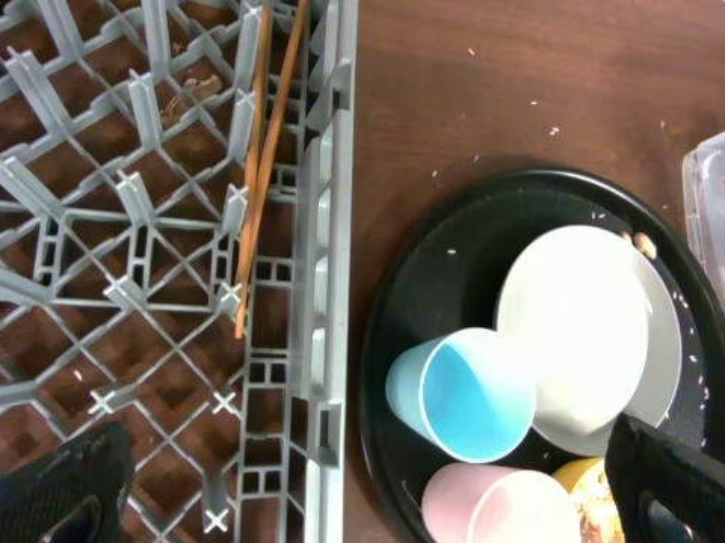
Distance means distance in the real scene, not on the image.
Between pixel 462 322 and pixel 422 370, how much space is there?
0.115m

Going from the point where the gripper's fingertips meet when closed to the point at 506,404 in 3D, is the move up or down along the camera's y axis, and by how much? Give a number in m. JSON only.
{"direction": "down", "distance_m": 0.050}

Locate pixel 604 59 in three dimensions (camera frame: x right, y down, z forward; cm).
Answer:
(24.4, -21.4, 48.6)

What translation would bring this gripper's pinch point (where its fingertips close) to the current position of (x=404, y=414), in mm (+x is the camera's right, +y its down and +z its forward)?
(26, 59, 224)

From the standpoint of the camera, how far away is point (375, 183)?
38.5 centimetres

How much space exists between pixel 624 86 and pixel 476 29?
0.171 m

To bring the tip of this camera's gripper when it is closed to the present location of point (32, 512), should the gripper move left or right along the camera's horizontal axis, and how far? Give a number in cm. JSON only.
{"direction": "left", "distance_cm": 4.8}

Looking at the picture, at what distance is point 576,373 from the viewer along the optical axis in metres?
0.405

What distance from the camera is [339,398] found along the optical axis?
0.245 metres

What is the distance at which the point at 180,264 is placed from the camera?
12.30 inches

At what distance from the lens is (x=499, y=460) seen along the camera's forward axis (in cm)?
37.4

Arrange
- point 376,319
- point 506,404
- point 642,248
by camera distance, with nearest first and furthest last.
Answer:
1. point 506,404
2. point 376,319
3. point 642,248

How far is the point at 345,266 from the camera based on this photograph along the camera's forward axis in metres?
0.258

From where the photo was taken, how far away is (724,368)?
0.442 metres

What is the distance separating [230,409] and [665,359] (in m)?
0.369

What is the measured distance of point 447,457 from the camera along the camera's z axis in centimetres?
36.0

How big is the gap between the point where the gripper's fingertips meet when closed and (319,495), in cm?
16.8

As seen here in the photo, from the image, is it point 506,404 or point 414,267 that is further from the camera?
point 414,267

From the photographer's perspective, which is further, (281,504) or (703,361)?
(703,361)

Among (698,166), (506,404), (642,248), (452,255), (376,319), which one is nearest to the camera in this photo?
(506,404)

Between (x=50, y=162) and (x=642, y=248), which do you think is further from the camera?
(x=642, y=248)

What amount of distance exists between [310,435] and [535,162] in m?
0.311

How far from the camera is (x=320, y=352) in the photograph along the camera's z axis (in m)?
0.283

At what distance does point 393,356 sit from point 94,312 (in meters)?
0.199

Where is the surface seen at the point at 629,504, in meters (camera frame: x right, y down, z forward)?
(0.048, 0.042, 0.087)

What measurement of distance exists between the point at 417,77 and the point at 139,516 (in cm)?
37.8

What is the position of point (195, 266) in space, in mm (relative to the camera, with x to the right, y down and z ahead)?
(-109, -3, 323)
